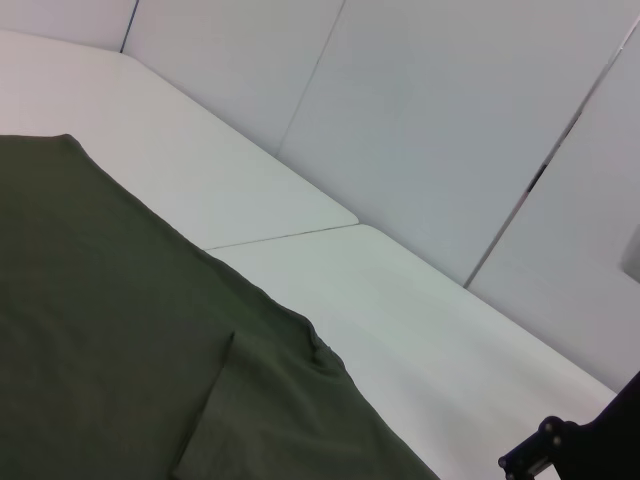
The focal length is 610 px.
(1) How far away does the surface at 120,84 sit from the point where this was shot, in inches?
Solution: 39.0 inches
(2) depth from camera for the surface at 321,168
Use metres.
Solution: 0.991 metres
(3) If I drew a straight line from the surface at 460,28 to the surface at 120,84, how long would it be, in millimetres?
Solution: 535 millimetres
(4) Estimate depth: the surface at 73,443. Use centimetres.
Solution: 35.3 centimetres
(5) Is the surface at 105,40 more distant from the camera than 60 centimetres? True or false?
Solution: True
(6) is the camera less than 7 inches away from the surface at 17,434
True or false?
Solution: False
